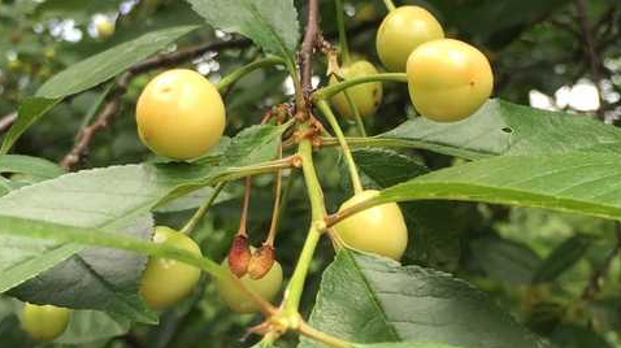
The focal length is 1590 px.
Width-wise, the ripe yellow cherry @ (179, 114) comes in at 1.7 centimeters.
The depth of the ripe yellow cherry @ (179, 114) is 29.5 centimeters.
